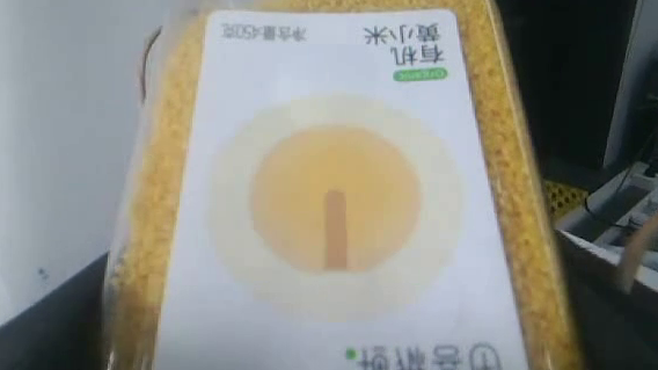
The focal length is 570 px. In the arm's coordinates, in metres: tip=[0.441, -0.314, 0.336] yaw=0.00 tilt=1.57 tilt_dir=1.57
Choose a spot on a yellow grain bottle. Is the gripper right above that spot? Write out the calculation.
Yellow grain bottle: pixel (340, 213)
Spot straight below the gripper: (333, 281)
Error right in the image ~ 0.001 m
Error up in the image ~ -0.019 m (measured parallel to the ground, though from here the point appears above the landing spot)
Image right, in the arm's axes = (cos(yaw), sin(yaw)) = (cos(0.00), sin(0.00)) = (1.000, 0.000)
Image up, in the arm's axes = (-sin(yaw), cos(yaw)) = (0.000, 1.000)
Move = error right * image right + error up * image up = 0.001 * (1.000, 0.000) + (-0.019) * (0.000, 1.000) = (0.001, -0.019) m
Goal = tip + move = (0.441, -0.314) + (0.001, -0.019) = (0.442, -0.333) m
Length of the move = sqrt(0.001**2 + (-0.019)**2) = 0.019 m
Lined up (within 0.02 m)? 0.019 < 0.02, so yes
